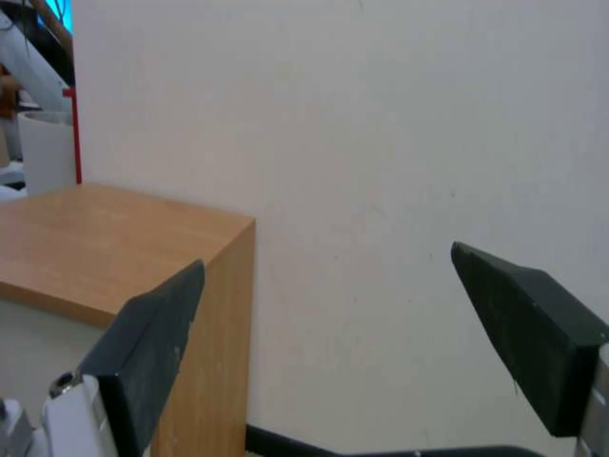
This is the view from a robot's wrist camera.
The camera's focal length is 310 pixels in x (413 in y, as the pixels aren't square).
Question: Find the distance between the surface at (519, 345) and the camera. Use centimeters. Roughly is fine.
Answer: 9 centimeters

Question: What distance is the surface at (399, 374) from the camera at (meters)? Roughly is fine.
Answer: 0.67 meters

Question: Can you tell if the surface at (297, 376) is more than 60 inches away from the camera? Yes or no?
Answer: No

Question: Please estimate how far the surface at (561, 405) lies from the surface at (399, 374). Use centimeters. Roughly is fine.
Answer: 64 centimeters

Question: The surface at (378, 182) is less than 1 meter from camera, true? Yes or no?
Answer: Yes

